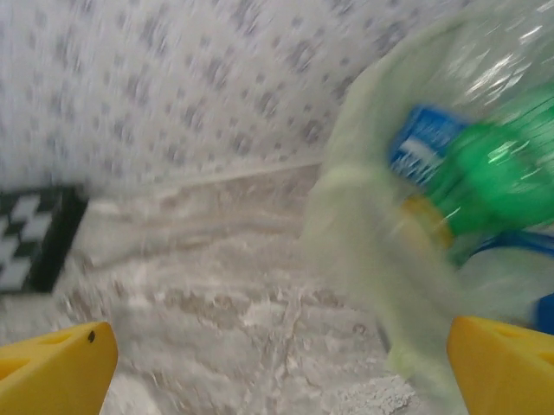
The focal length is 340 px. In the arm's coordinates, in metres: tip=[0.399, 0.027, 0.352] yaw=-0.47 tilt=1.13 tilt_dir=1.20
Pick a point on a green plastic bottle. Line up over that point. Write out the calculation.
Green plastic bottle: at (491, 186)
Going straight down, the gripper lands: below the image
Gap right in the image ≈ 0.092 m
Gap up in the image ≈ 0.073 m
Image right, in the arm's axes = (cos(yaw), sin(yaw)) = (cos(-0.47), sin(-0.47)) = (0.892, -0.453)
Image up, in the arm's axes = (-sin(yaw), cos(yaw)) = (0.453, 0.892)
Move = gap right × image right + gap up × image up = 0.092 × (0.892, -0.453) + 0.073 × (0.453, 0.892) = (0.115, 0.023) m
Target = tip + move = (0.399, 0.027) + (0.115, 0.023) = (0.514, 0.050) m
Length of the move = √(0.115² + 0.023²) = 0.117 m
Lined up already (within 0.02 m)? 0.117 ≥ 0.02, so no
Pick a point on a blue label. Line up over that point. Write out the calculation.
Blue label: at (420, 144)
Going straight down, the gripper lands: below the image
Gap right in the image ≈ 0.078 m
Gap up in the image ≈ 0.133 m
Image right, in the arm's axes = (cos(yaw), sin(yaw)) = (cos(-0.47), sin(-0.47)) = (0.892, -0.453)
Image up, in the arm's axes = (-sin(yaw), cos(yaw)) = (0.453, 0.892)
Move = gap right × image right + gap up × image up = 0.078 × (0.892, -0.453) + 0.133 × (0.453, 0.892) = (0.130, 0.083) m
Target = tip + move = (0.399, 0.027) + (0.130, 0.083) = (0.529, 0.110) m
Length of the move = √(0.130² + 0.083²) = 0.154 m
Lined up already (within 0.02 m)? 0.154 ≥ 0.02, so no
